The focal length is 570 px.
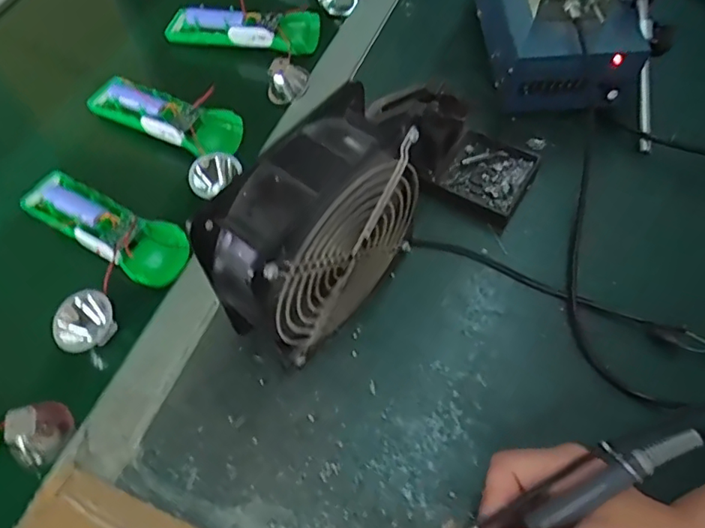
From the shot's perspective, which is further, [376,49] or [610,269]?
[376,49]

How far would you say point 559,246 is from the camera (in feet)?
1.397

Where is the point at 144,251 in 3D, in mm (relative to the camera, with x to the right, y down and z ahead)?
(-161, -10, 439)

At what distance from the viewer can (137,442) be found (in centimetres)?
37.8

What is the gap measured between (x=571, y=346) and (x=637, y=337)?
0.152 feet

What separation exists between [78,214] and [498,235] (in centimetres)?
32.7

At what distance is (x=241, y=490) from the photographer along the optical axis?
363 millimetres

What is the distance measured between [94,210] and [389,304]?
0.240 metres

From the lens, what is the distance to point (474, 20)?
48.6 centimetres

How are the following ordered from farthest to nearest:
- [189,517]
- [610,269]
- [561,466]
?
1. [610,269]
2. [189,517]
3. [561,466]

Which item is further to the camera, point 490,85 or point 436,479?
point 490,85

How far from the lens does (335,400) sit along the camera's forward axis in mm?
389

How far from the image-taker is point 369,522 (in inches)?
13.78

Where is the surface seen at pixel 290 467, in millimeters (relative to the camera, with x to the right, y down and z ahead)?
(-40, 132, 368)

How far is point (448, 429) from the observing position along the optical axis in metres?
0.377

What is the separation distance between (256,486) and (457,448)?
0.431 ft

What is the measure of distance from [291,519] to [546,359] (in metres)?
0.199

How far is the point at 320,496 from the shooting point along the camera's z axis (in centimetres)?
35.9

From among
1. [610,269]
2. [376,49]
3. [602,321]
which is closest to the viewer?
[602,321]

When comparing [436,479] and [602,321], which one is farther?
[602,321]

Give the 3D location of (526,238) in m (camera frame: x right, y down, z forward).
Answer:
(0.132, -0.020, 0.431)

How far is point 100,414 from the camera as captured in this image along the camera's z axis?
38.3 centimetres

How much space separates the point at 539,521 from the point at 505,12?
34.2 cm
